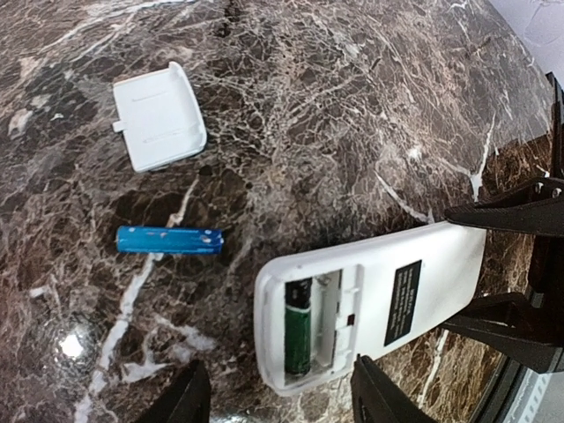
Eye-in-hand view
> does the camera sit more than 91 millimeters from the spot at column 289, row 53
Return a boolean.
true
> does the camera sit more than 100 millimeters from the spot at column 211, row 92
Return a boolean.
true
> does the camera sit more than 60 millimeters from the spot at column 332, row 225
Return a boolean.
true
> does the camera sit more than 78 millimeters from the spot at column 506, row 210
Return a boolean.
true
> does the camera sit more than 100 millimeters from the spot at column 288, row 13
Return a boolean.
true
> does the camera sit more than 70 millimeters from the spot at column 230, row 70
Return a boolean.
true
